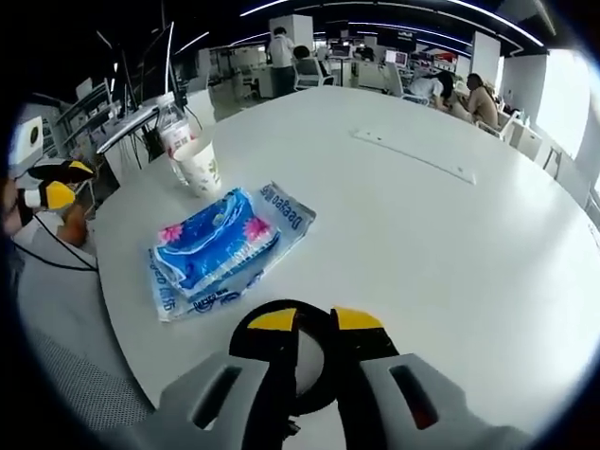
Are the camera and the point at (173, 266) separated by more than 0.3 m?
No.

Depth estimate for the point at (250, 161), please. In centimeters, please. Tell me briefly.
The distance from the camera to the point at (250, 161) is 36.0 cm.

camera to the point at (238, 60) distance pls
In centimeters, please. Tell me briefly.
The camera is separated from the point at (238, 60) by 338.7 cm.

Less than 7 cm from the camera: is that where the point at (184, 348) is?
No.

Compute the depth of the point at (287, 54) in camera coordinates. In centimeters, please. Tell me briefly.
The depth of the point at (287, 54) is 239.3 cm.

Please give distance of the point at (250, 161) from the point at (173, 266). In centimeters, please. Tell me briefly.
The point at (250, 161) and the point at (173, 266) sit about 24.9 cm from each other.

